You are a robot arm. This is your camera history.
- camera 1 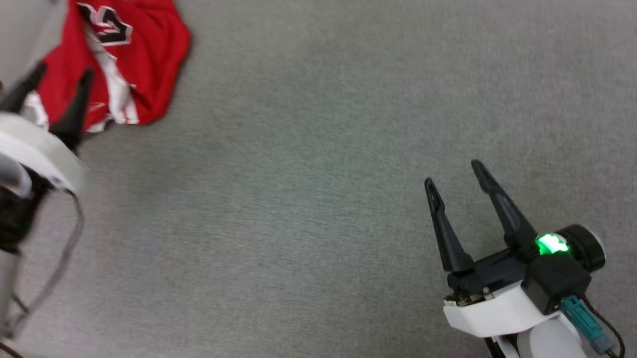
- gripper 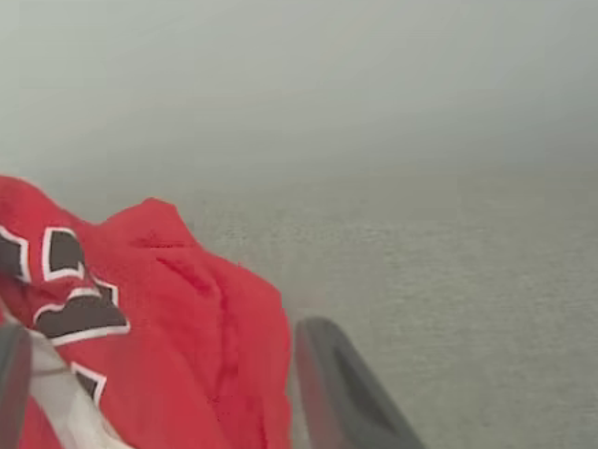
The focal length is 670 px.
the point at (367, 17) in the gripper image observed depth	510 mm.
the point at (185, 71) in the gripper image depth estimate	521 mm.
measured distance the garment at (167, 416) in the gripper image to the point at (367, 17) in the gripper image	363 mm.
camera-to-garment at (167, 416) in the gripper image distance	234 mm.
